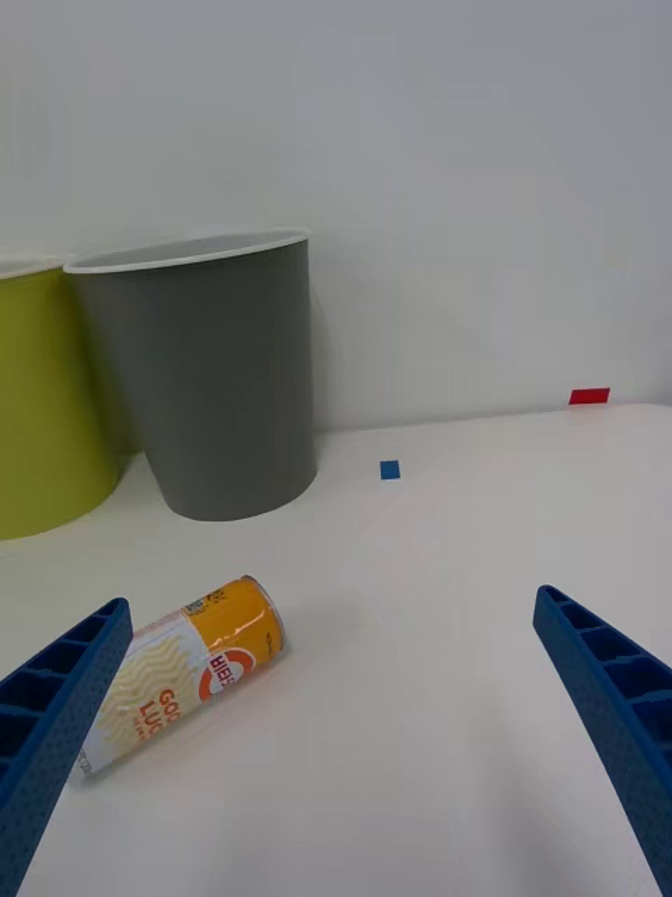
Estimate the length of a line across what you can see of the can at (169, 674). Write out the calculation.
Actual span ≈ 5.5 cm
Opposite edges: (140, 629), (193, 711)
Apparent span = √((193 − 140)² + (711 − 629)²) = 98 px
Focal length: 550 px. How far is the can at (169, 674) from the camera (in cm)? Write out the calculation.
Distance = focal length × actual span / apparent span = 550 × 5.5 / 98 = 30.9 cm
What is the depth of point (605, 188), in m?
0.530
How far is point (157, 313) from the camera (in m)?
0.398
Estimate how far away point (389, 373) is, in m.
0.625
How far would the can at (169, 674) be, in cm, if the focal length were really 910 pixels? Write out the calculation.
Distance = focal length × actual span / apparent span = 910 × 5.5 / 98 = 51.1 cm
